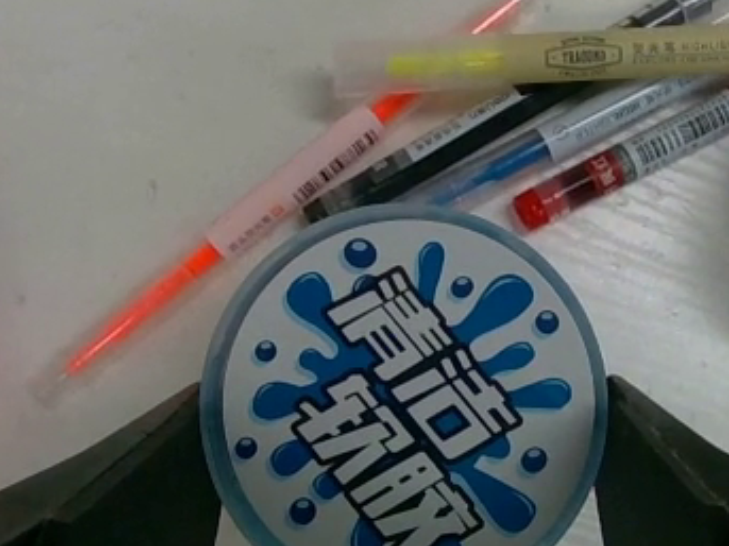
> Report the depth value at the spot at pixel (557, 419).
13 cm
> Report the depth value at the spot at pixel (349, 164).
20 cm
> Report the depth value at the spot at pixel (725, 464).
10 cm
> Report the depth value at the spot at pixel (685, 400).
19 cm
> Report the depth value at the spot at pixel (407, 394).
13 cm
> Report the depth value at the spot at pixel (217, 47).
21 cm
